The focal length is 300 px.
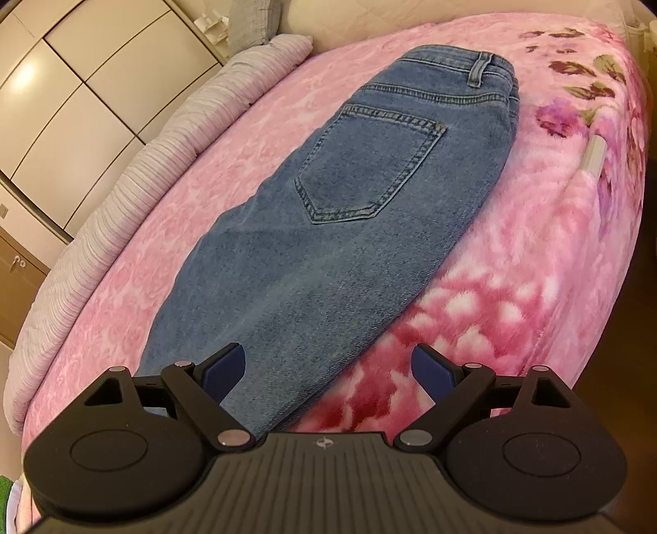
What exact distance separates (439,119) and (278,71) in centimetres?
79.7

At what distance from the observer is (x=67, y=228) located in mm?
1512

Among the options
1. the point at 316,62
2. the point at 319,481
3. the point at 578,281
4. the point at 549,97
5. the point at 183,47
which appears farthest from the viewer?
the point at 183,47

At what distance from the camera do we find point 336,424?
0.498 ft

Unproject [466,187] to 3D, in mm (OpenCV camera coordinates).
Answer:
(91, -59, 179)

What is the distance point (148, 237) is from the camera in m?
0.633

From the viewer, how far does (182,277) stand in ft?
1.003

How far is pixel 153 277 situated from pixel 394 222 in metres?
0.451

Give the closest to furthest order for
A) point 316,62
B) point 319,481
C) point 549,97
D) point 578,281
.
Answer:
point 319,481 < point 578,281 < point 549,97 < point 316,62

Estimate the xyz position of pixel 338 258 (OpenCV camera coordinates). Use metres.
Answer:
(0.007, -0.012, 0.204)

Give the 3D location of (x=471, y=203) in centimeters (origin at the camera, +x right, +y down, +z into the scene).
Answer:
(9.0, -4.7, 17.4)

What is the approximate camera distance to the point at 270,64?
74.3 centimetres

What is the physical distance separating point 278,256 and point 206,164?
23.22 inches

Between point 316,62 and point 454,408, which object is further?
point 316,62

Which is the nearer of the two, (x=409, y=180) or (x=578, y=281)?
(x=578, y=281)

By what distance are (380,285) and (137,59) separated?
2139mm

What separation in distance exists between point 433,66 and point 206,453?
307mm

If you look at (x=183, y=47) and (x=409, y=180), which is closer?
(x=409, y=180)

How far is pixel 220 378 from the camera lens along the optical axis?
0.107 metres

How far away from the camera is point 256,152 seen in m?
0.527

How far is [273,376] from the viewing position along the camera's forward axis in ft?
0.595

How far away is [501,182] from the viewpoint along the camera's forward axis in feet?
0.587

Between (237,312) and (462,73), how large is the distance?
281mm
